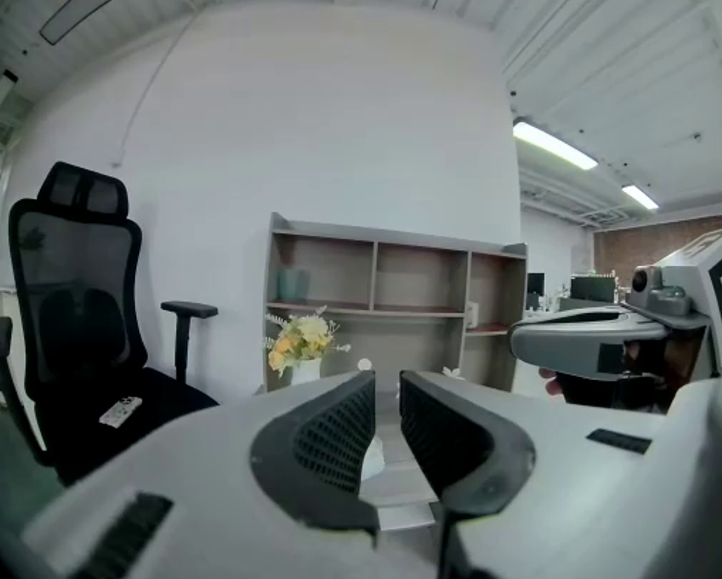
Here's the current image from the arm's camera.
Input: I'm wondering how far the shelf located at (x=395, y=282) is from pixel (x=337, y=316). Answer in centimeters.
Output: roughly 24.1 centimetres
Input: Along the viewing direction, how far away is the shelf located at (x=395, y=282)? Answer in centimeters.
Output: Around 76.5 centimetres.
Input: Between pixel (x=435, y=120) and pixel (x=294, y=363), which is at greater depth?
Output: The more distant is pixel (x=435, y=120).
